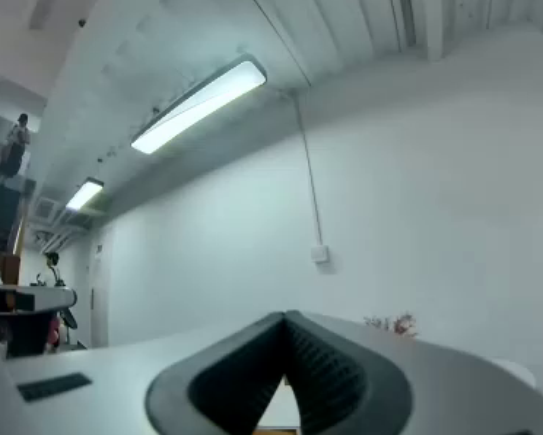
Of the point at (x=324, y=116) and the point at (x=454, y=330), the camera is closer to the point at (x=454, y=330).
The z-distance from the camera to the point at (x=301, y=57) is 1.3 metres.
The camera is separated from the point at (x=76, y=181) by 2.7 metres.
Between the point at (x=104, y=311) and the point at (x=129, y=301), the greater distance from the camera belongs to the point at (x=104, y=311).
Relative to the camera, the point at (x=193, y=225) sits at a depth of 1.9 metres.
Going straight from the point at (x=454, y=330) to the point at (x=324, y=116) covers 1.5 metres.
